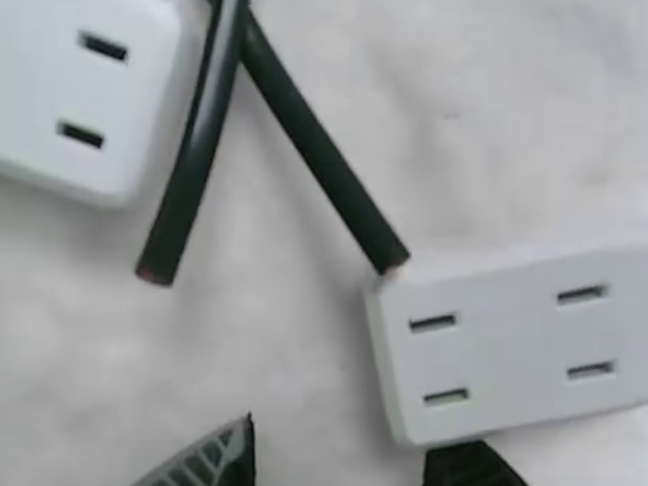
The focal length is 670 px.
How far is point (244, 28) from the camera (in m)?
0.092
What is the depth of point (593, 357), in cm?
10.4
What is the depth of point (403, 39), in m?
0.097
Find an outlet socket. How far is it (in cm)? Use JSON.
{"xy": [544, 335], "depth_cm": 10.3}
